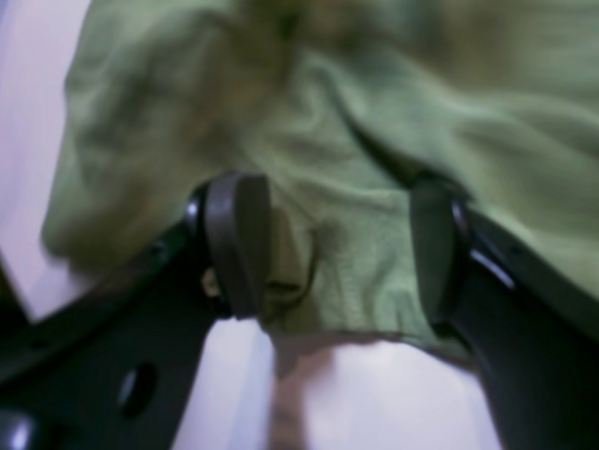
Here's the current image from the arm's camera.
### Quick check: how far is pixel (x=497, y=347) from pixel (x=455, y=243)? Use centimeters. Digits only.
2.4

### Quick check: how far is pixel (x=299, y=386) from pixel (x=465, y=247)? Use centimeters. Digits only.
7.6

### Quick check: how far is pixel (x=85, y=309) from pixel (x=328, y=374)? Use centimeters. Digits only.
7.5

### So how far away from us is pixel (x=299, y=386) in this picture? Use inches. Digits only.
4.6

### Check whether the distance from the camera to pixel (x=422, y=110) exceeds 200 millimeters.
Nope

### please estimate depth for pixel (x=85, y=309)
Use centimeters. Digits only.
6.7

